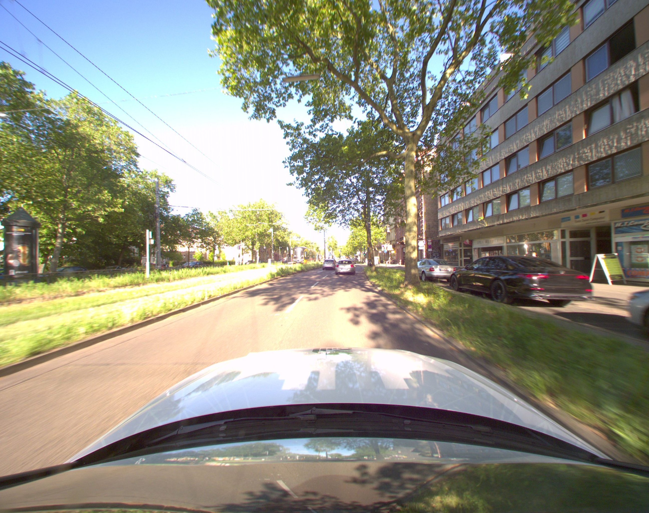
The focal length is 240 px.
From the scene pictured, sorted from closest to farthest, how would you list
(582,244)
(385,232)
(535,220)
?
(582,244)
(535,220)
(385,232)

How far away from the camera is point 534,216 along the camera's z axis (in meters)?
14.1

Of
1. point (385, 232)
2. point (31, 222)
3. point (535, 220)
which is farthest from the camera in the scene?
point (385, 232)

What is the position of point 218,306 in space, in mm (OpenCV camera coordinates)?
(-3619, 1662, 7973)

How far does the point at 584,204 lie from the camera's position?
505 inches

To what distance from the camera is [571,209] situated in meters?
11.9

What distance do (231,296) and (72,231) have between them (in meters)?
35.6

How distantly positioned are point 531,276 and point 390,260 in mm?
53652

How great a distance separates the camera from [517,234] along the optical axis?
17.7 metres

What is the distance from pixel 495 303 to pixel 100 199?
94.1 feet

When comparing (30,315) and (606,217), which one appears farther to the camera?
(606,217)

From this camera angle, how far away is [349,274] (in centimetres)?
2174

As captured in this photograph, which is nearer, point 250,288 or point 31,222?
point 250,288

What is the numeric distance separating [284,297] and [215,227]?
41709 mm

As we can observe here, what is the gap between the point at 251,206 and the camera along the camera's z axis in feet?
136

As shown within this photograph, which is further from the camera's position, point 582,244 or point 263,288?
point 582,244

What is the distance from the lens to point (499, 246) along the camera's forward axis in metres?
24.0

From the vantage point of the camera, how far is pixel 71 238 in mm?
29225

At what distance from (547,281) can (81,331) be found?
1050cm

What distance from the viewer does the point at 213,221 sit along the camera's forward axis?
165 ft

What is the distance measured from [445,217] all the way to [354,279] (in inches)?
713

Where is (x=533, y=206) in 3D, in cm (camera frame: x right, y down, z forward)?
(1356, -317, 1609)

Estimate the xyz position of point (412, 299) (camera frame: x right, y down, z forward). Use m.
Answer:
(2.65, 1.39, 7.74)
